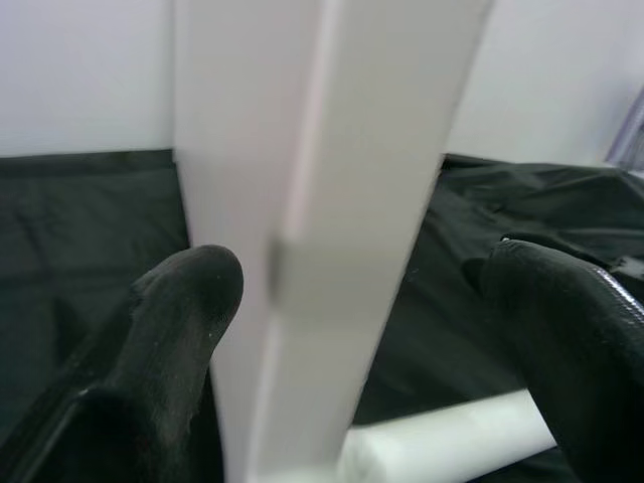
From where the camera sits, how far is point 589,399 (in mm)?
63

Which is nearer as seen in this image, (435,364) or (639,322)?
(639,322)

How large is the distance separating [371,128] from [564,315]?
0.056 metres

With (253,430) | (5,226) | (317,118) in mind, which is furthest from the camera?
(5,226)

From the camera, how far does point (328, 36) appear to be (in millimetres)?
84

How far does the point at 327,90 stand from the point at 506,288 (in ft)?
0.193

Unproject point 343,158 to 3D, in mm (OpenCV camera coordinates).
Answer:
(5, -20, 98)

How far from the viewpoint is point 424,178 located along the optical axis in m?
0.107

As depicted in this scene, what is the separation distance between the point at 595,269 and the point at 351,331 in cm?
7.2

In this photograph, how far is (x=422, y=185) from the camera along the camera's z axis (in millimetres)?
107

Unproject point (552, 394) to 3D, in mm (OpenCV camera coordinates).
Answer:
(41, 27, 71)

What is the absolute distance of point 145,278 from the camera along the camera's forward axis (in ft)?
0.264

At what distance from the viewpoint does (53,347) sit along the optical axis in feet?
0.742

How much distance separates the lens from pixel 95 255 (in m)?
0.307

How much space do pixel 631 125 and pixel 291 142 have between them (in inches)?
39.18

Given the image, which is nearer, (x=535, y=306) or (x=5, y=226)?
(x=535, y=306)

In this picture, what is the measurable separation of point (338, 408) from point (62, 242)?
0.274 metres

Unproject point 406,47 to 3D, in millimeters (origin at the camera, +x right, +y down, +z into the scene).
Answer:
(18, -42, 88)

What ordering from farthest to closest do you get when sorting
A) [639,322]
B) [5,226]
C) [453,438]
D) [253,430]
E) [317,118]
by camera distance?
[5,226], [453,438], [253,430], [317,118], [639,322]

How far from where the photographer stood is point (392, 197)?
10.7 cm

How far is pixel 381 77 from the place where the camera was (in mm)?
90

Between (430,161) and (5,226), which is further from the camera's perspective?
(5,226)

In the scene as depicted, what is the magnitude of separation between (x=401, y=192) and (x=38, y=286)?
0.874 feet
